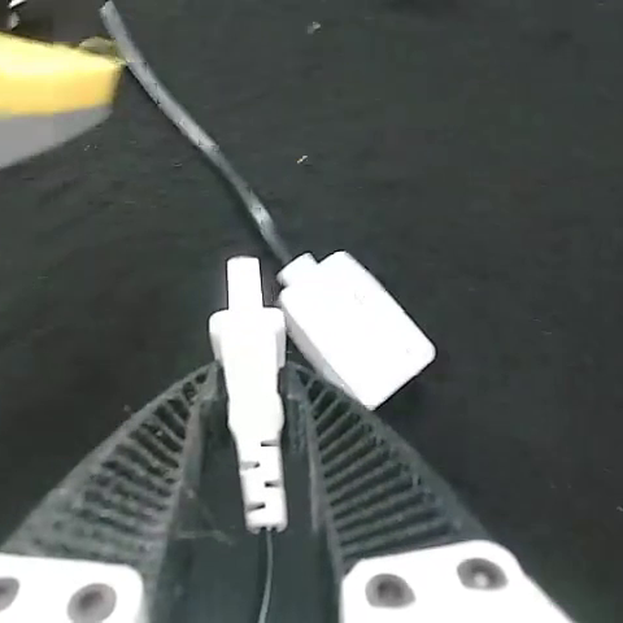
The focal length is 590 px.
Could you tell me whether the white outlet socket at pixel 357,329 would fit into a gap 5 centimetres wide? Reply YES or NO. YES.
What is the real-world size of the white outlet socket at pixel 357,329 at its longest? Tell me briefly. The length of the white outlet socket at pixel 357,329 is about 5.6 centimetres.
please estimate depth for the white two-prong plug at pixel 248,343
Tell me briefly. The depth of the white two-prong plug at pixel 248,343 is 12.1 centimetres.
